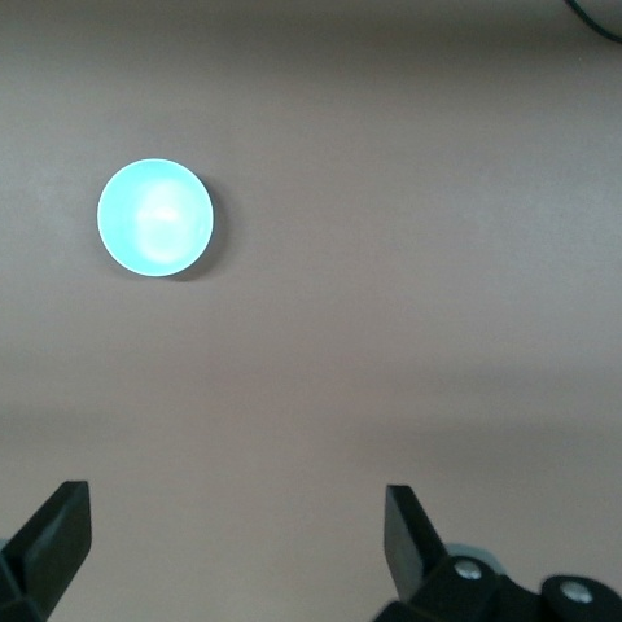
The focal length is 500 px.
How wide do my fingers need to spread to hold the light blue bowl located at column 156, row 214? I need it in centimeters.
about 12.0 centimeters

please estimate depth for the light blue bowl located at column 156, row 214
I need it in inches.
about 21.8 inches

